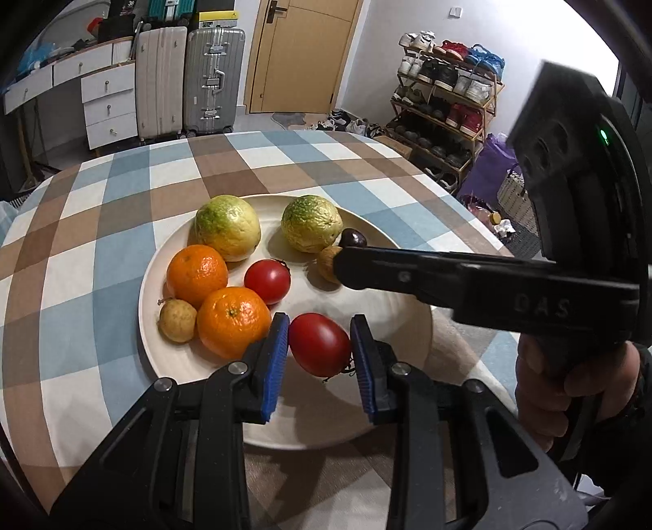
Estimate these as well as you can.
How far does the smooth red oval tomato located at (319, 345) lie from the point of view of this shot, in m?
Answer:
0.105 m.
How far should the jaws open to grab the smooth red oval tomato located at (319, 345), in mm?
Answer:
27 mm wide.
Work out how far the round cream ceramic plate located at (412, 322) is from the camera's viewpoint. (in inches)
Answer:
I'd estimate 6.7 in.
